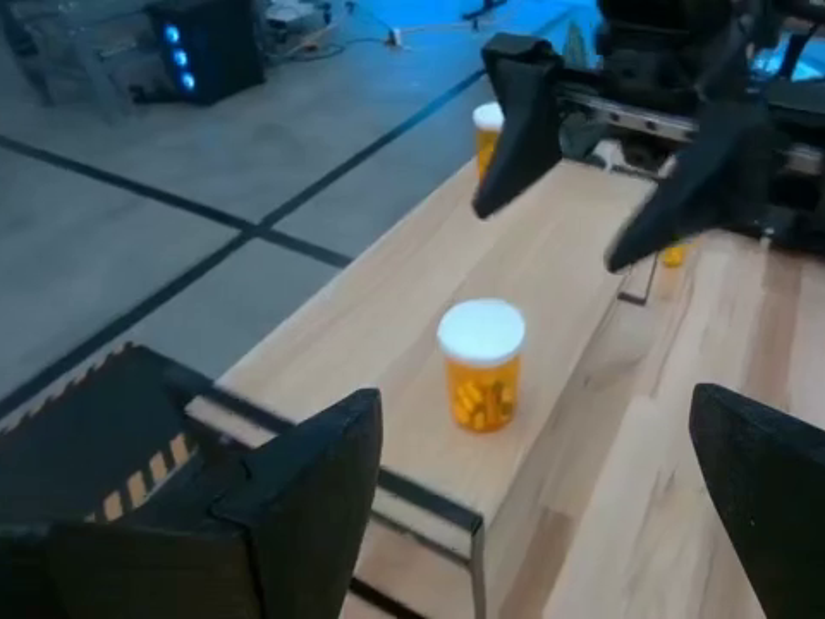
Relative to the camera, the white round cap @ 482,329 sits at a depth of 0.291 meters.
To fit around the white round cap @ 482,329, the fingers should spread 0.045 meters.
